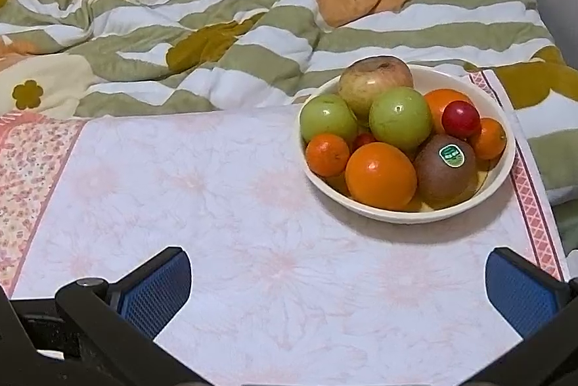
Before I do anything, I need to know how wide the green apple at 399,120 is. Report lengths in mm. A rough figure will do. 54
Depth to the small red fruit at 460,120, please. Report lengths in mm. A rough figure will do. 407
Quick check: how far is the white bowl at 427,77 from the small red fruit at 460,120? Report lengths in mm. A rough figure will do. 107
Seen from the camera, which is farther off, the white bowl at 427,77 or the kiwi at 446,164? white bowl
